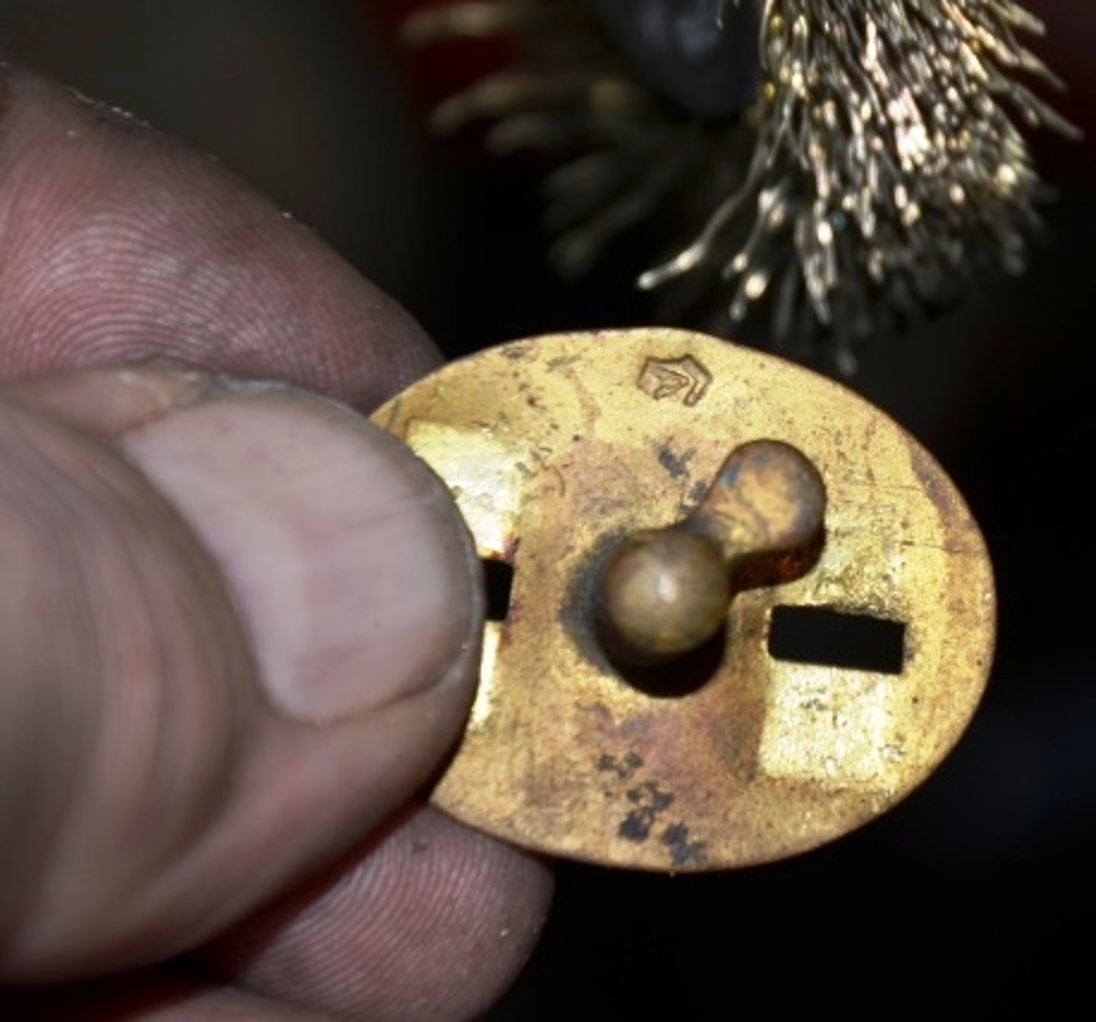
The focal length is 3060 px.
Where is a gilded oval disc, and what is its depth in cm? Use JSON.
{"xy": [766, 664], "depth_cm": 13.5}
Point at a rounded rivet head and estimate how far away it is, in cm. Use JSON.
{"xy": [661, 594], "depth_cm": 12.5}
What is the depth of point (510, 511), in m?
0.135
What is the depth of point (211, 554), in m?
0.129
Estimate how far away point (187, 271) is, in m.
0.156
